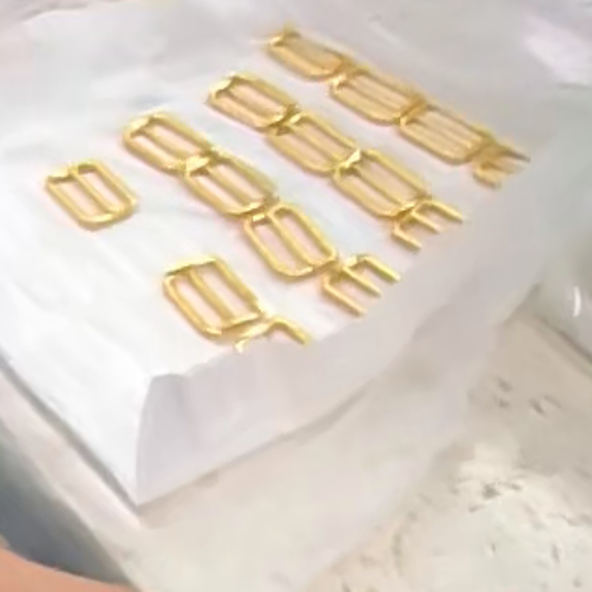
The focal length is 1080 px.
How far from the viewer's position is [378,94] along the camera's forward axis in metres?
0.563

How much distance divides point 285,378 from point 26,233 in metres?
0.163

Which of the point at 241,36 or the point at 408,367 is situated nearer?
the point at 408,367

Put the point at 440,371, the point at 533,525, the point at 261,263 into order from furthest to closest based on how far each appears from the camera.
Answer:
the point at 261,263
the point at 440,371
the point at 533,525

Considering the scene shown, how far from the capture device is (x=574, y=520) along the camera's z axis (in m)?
0.392

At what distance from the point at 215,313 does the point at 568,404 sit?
14.7 centimetres

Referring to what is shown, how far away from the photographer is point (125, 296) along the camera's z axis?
0.461 meters

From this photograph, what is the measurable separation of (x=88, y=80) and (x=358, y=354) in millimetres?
247

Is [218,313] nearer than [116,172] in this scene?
Yes

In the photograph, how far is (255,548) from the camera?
14.82 inches

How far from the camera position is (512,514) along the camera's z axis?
1.295 ft

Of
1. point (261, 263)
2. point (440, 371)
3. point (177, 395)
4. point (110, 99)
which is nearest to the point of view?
point (177, 395)

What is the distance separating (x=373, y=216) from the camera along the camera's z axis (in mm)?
503

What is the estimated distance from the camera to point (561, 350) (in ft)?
1.483

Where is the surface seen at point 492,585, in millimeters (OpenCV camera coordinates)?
(67, 100, 379)

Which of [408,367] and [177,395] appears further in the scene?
[408,367]

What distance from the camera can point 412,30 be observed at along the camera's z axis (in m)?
0.608

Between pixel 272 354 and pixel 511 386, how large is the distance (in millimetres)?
113

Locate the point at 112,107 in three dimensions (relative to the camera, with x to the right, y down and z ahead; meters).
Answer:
(-0.095, -0.098, 0.555)

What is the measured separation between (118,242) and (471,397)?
17.2 cm

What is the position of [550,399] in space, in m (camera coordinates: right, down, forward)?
(0.100, 0.041, 0.436)

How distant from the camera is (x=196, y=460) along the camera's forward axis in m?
0.380

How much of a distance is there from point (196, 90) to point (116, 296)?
155 millimetres
